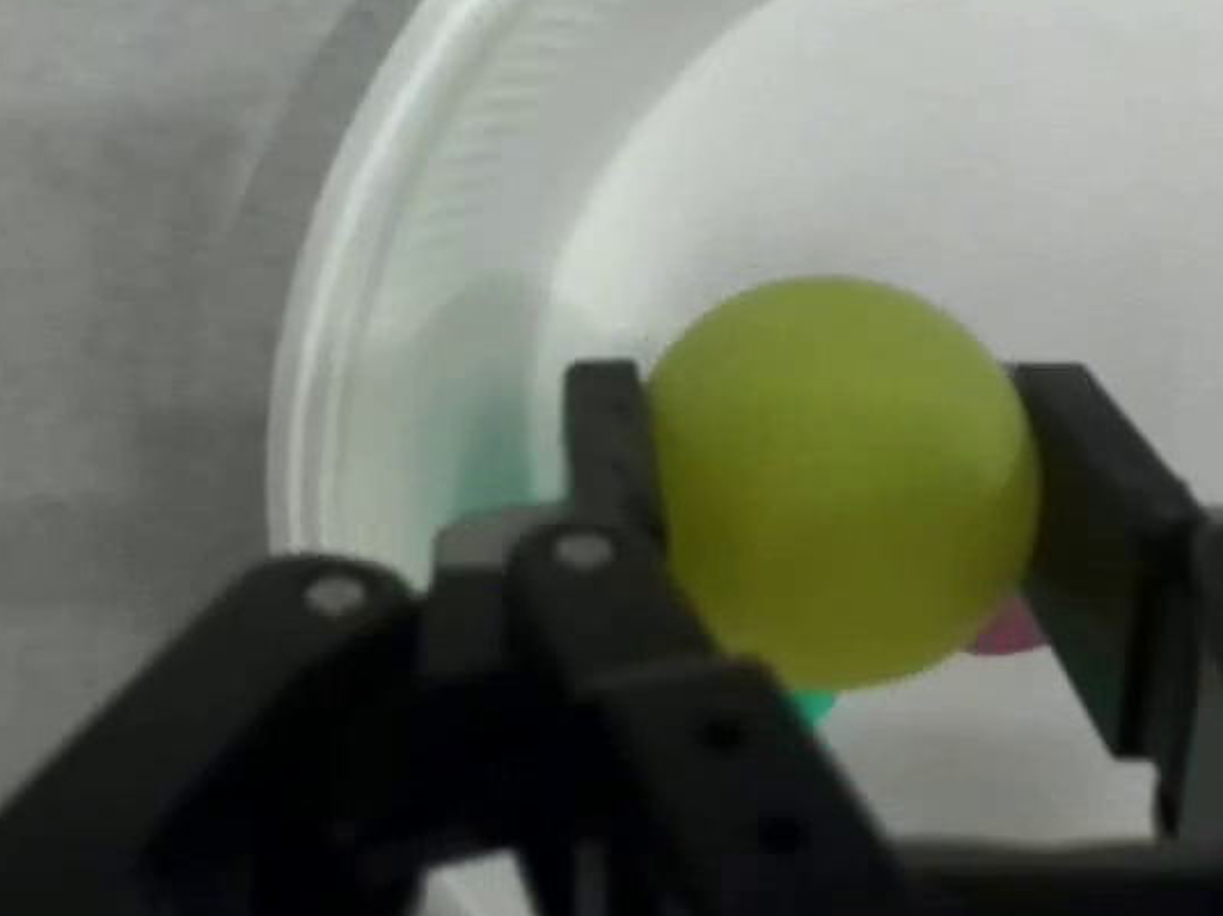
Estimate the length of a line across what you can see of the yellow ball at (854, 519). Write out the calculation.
True size ≈ 3.9 cm
Edge pixels: (822, 278), (876, 684)
Size in the image = sqrt((876 - 822)^2 + (684 - 278)^2) = 410 px
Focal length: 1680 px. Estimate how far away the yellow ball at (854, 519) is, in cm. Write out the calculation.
Depth = focal length * true size / size in the image = 1680 * 3.9 / 410 = 16.0 cm
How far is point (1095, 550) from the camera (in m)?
0.143
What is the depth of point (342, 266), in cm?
20.8
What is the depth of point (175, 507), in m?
0.244
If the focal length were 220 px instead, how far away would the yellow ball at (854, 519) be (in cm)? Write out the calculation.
Depth = focal length * true size / size in the image = 220 * 3.9 / 410 = 2.1 cm
